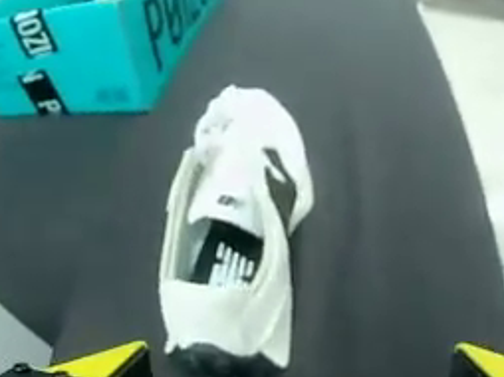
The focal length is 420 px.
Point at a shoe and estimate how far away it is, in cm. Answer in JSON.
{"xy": [239, 197], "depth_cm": 30.5}
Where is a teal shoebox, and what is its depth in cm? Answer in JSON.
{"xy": [50, 48], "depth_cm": 41.9}
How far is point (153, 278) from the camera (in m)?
0.344
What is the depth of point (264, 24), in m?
0.650
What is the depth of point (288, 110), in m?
0.495
